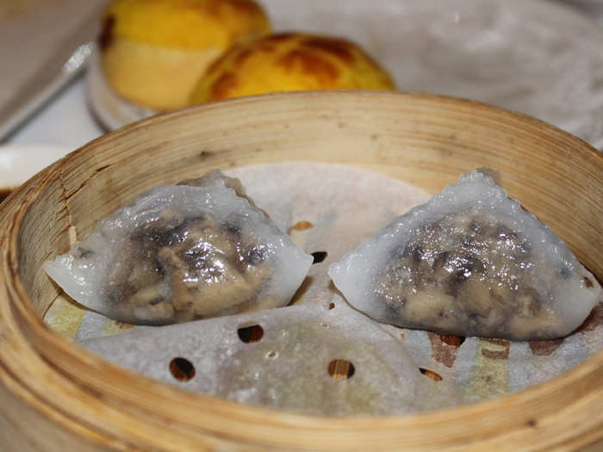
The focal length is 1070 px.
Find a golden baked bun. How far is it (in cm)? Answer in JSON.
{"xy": [289, 68], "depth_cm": 39.9}
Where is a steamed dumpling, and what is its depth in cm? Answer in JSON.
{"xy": [469, 269], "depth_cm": 27.5}
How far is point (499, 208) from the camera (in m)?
0.282
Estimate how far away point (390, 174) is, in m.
0.323
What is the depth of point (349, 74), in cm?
39.9
